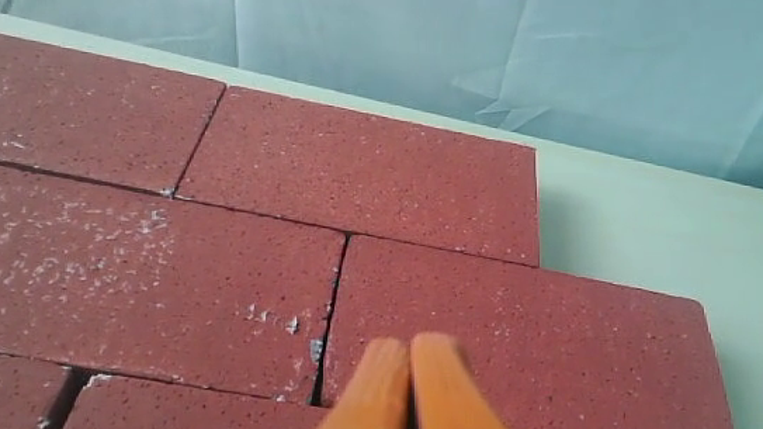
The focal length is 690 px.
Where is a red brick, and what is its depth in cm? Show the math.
Position in the image: (283, 156)
Edge pixels: (204, 141), (537, 209)
Size in pixels = √((537 - 204)² + (209 - 141)²) = 340 px
True size ≈ 23.5 cm
Distance = focal length × true size / size in pixels = 690 × 23.5 / 340 = 47.7 cm
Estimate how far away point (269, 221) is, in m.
0.437
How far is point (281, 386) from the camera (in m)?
0.366
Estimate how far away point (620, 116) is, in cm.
61.8
